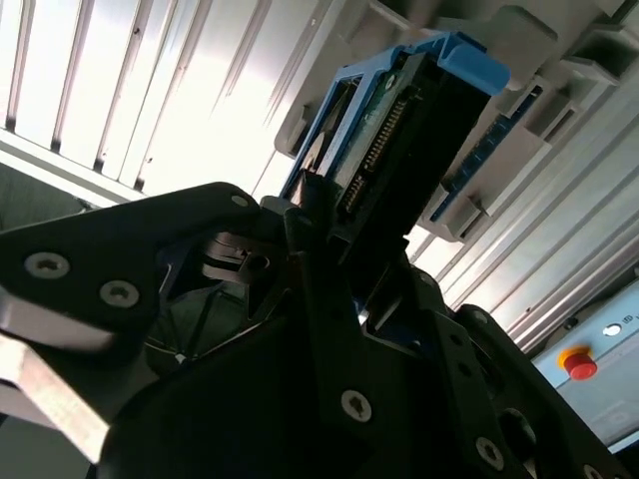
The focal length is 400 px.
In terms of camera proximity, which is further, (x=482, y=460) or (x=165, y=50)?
(x=165, y=50)

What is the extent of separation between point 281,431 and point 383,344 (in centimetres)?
3.4

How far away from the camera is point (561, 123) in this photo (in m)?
0.315

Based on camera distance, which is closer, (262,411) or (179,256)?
(262,411)

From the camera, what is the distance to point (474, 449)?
0.219 ft

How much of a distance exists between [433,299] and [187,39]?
30.0 centimetres

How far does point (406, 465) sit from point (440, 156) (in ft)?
0.243

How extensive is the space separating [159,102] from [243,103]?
7.3cm

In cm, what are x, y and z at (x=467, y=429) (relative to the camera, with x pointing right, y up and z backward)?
(2.7, -3.4, -7.0)

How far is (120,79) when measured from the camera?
0.332m

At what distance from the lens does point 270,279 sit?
115mm

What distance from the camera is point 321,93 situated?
1.080 feet

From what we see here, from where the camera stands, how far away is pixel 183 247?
0.093m

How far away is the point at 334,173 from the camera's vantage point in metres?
0.151

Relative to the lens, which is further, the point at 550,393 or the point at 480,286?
the point at 480,286

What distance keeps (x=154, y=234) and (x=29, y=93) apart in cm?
35.4

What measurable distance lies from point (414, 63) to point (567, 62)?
269mm

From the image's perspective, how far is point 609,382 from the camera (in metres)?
0.460

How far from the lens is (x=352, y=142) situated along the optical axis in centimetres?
14.7

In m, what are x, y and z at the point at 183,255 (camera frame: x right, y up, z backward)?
(-0.032, -0.004, -0.095)

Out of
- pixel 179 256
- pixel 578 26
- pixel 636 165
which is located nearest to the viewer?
pixel 179 256

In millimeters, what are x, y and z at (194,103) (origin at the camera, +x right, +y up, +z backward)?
(-106, 116, -340)

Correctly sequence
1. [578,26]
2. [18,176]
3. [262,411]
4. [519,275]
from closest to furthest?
[262,411] < [578,26] < [519,275] < [18,176]
